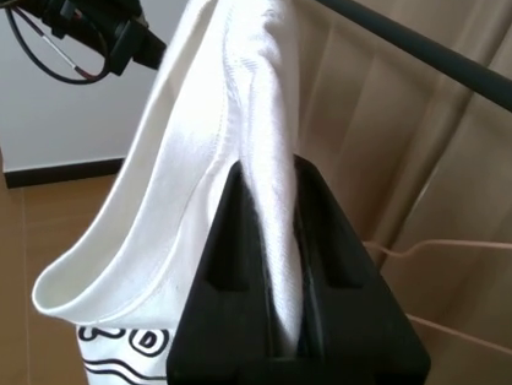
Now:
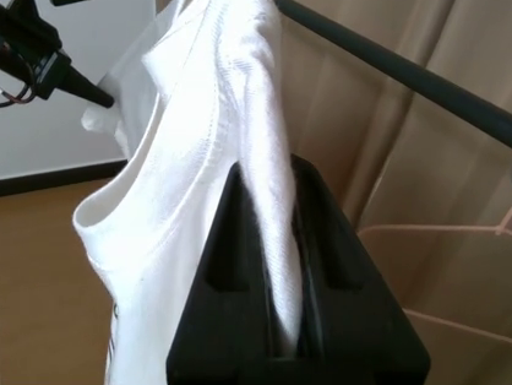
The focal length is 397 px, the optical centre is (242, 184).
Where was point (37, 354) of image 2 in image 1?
[62, 343]
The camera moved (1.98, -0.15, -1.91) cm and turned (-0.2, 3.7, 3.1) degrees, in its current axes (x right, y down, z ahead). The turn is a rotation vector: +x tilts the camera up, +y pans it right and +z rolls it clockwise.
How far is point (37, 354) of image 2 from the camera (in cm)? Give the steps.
In image 1: (62, 343)
Lens distortion: small
With the camera's turn undone = (62, 343) rotated by (0.2, -3.7, -3.1) degrees = (40, 357)
Parallax in x = 40 - 37 = 3 px, too small to triangulate
Depth by eye ~ 129.5 cm
